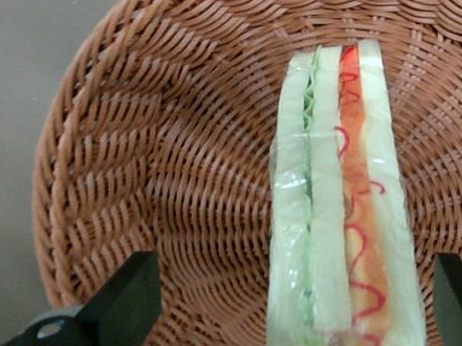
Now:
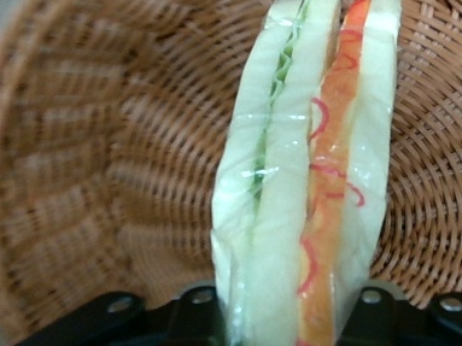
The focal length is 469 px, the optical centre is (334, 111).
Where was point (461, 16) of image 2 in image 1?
[445, 38]
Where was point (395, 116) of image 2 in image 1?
[395, 125]
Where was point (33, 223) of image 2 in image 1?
[89, 233]
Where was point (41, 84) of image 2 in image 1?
[98, 113]
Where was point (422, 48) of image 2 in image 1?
[414, 67]
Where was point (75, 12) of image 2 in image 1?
[128, 51]
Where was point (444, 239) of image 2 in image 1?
[443, 230]
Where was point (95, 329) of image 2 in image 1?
on the gripper
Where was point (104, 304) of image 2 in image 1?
on the gripper
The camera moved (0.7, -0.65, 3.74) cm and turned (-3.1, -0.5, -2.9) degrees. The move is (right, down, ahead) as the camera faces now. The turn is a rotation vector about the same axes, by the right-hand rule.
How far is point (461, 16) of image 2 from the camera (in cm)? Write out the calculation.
In image 1: (445, 38)
Lens distortion: small
Without the rotation = (445, 38) rotated by (3.1, 0.5, 2.9) degrees = (455, 17)
Parallax in x = 455 - 461 = -6 px, too small to triangulate
Depth ≈ 20.6 cm
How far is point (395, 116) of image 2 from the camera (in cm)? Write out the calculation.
In image 1: (395, 125)
Lens distortion: small
Without the rotation = (395, 125) rotated by (3.1, 0.5, 2.9) degrees = (399, 103)
Parallax in y = 103 - 116 = -13 px
Pixels from centre = 103 - 111 = -8 px
Depth = (focal length · move down - pixels from centre · move ahead) / parallax = (469 · (-0.65) - (-8) · 3.74) / (-13) = (-304.85 - (-29.92)) / (-13) = -274.93 / (-13) = 21.1 cm
